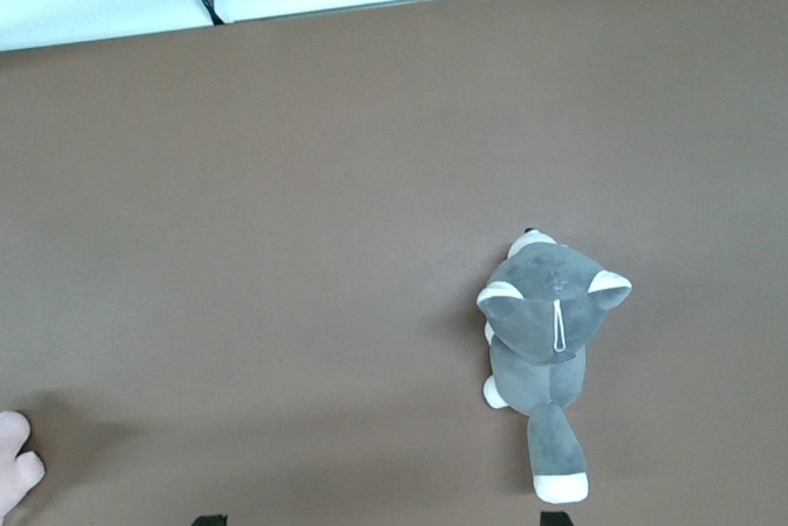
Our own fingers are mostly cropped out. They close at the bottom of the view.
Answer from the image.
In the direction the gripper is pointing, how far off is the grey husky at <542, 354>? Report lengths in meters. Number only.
0.338

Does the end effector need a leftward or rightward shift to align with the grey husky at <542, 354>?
right

